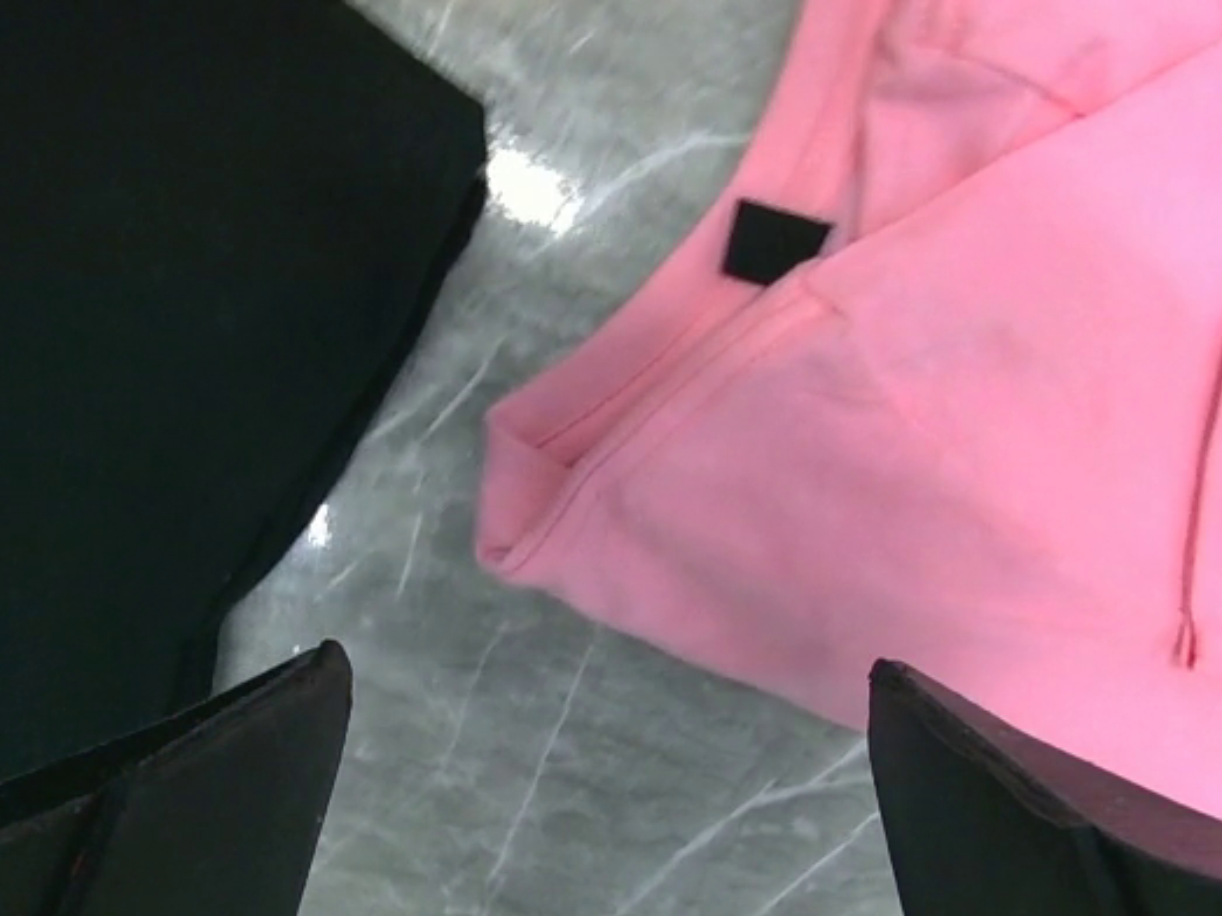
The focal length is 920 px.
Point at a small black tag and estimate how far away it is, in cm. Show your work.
Pixel: (772, 239)
Edges: (729, 235), (812, 259)
Size in pixels = sqrt((812 - 729)^2 + (259 - 235)^2) = 86 px
Actual size: about 1.8 cm
Depth = focal length * actual size / size in pixels = 920 * 1.8 / 86 = 19.3 cm
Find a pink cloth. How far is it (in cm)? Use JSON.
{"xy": [1047, 445], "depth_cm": 21.3}
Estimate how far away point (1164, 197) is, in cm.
19.7
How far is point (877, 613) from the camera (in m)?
0.224
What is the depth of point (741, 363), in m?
0.191
